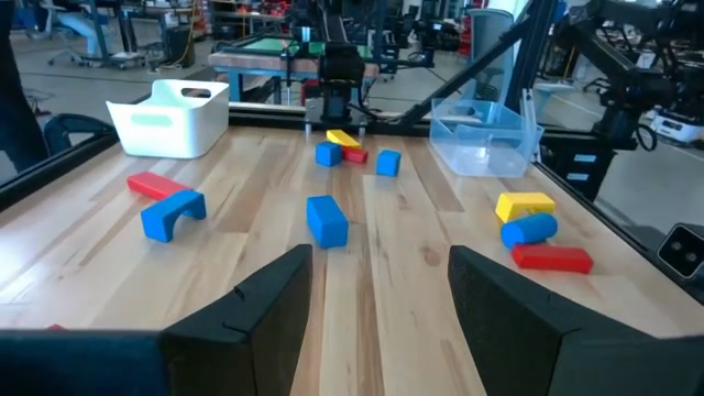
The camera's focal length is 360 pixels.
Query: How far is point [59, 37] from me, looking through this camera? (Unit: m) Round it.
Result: 4.42 meters
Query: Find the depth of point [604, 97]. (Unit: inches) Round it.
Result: 29 inches
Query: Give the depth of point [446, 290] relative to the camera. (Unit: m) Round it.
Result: 0.33 meters
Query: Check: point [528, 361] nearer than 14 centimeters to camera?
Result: yes
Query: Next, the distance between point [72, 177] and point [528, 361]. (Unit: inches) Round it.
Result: 23 inches
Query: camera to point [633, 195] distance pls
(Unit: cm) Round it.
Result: 241 centimeters
